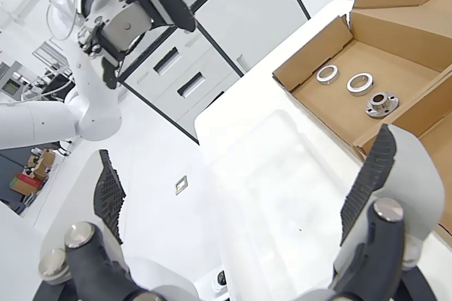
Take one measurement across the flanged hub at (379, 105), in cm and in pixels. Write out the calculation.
Actual size ≈ 5.8 cm
Edges: (367, 114), (394, 95)
Size in the image = √((394 − 367)² + (114 − 95)²) = 33 px
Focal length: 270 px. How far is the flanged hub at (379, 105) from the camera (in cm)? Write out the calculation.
Distance = focal length × actual size / size in the image = 270 × 5.8 / 33 = 47.5 cm
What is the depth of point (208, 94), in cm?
111.2
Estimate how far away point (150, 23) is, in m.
0.330
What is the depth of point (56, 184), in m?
3.824
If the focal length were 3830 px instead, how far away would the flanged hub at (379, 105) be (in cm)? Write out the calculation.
Distance = focal length × actual size / size in the image = 3830 × 5.8 / 33 = 673.2 cm
